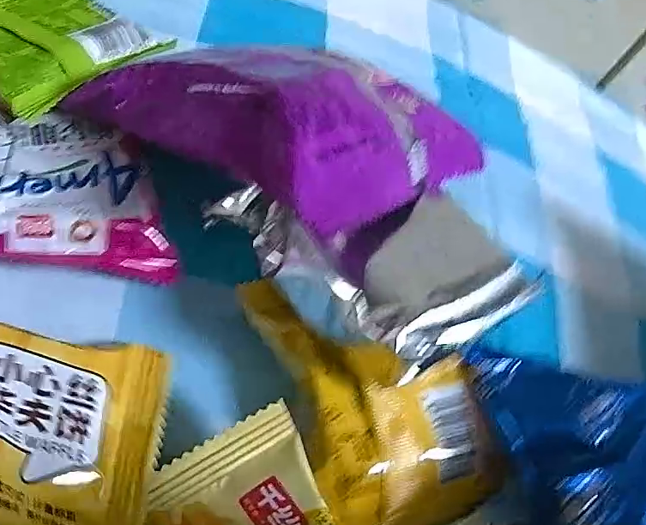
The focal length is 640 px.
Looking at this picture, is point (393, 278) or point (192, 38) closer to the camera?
point (393, 278)

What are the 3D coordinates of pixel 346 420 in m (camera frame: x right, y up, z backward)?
(0.006, -0.039, -0.156)

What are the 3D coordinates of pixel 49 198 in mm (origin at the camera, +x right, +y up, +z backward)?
(-74, 19, -164)

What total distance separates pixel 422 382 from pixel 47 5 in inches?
7.09

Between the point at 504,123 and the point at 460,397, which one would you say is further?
the point at 504,123

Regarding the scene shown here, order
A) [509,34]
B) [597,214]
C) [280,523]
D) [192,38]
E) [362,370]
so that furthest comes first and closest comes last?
[509,34] > [597,214] > [192,38] > [362,370] > [280,523]

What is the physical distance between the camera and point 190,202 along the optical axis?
0.633 ft

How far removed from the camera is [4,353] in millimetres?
136

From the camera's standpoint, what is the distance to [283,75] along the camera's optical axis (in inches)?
6.28

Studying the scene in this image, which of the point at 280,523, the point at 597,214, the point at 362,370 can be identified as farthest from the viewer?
the point at 597,214

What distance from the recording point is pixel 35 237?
0.156 metres

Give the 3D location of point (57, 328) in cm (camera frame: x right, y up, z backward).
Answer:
(-7.0, -1.7, -15.9)

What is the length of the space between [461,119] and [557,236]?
0.066 m

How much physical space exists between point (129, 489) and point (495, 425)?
9.7cm

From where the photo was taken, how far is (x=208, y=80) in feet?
0.523

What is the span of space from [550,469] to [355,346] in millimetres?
61

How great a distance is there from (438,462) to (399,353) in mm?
32

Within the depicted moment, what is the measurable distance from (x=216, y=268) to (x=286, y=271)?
30mm

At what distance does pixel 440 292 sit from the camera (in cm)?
16.4

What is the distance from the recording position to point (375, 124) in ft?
0.553

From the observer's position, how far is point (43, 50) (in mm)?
184

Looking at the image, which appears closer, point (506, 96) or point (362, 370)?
point (362, 370)

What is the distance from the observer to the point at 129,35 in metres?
0.206
